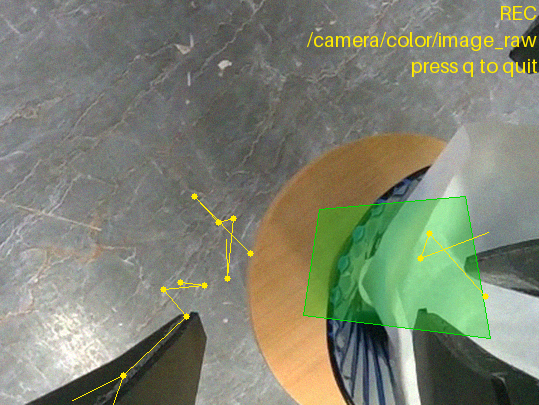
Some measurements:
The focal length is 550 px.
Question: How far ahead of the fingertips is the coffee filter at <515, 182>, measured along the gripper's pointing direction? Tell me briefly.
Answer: 38 millimetres along the approach axis.

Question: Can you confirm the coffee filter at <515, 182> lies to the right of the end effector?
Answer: Yep.

